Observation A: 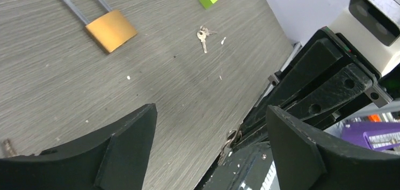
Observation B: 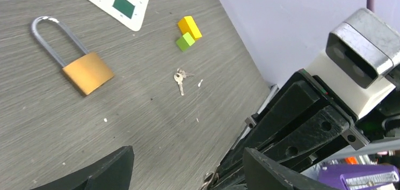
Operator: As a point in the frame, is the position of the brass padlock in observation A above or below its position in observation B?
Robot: above
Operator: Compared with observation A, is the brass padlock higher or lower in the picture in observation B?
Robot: lower
